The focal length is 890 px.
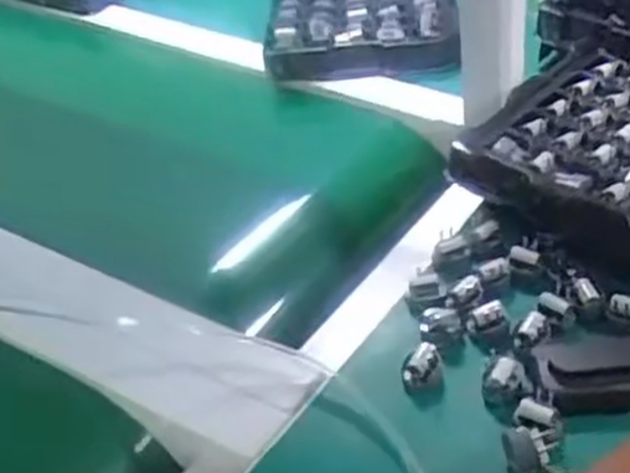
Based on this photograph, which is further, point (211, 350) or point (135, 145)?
point (135, 145)

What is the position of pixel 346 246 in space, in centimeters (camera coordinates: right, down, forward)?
(3.2, 1.0, 86.6)

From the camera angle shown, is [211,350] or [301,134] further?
[301,134]

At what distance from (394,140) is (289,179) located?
0.413 ft

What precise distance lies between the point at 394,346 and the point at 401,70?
0.399 m

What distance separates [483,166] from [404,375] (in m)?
0.189

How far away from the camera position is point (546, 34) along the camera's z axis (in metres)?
0.860

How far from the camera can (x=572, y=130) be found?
27.70 inches

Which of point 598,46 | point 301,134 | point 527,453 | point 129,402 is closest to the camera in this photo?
point 527,453

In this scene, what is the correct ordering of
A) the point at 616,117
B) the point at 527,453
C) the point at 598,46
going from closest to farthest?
the point at 527,453 → the point at 616,117 → the point at 598,46

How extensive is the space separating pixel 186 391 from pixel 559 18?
0.501 metres

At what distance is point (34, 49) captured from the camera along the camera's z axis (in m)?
1.152

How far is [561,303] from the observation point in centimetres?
60.7

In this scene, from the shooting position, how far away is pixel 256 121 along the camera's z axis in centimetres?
92.6

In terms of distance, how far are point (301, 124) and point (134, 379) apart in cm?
37.2

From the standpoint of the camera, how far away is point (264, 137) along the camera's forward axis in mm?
930

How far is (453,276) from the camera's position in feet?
2.125

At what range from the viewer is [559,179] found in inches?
25.87

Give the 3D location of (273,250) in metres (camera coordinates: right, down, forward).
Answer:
(-0.037, 0.013, 0.851)

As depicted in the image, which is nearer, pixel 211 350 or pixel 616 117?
pixel 211 350

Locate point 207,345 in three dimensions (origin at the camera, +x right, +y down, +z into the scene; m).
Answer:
(-0.071, 0.075, 0.628)

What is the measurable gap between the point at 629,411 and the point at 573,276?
5.08 inches

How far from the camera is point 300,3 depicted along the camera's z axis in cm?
103.3
